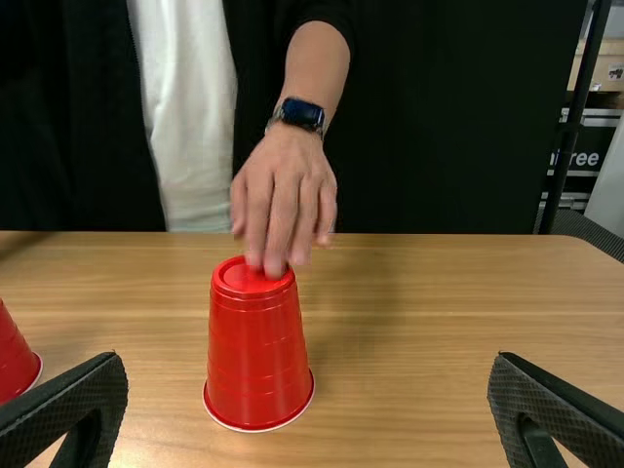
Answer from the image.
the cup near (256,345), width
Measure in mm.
76 mm wide.
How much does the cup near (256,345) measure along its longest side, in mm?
My estimate is 124 mm.
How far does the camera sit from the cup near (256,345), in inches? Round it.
Roughly 11 in.
